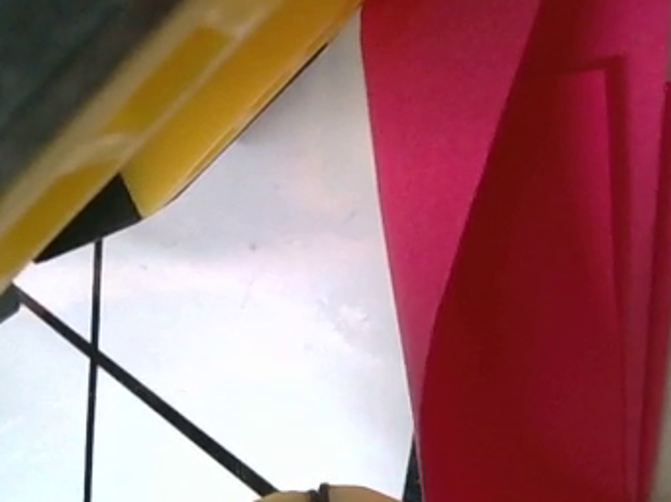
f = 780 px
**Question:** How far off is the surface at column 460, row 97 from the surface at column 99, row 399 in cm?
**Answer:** About 12.8cm.

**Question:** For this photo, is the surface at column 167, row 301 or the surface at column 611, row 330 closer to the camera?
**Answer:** The surface at column 611, row 330.

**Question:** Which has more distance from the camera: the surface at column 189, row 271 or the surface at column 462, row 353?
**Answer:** The surface at column 189, row 271.

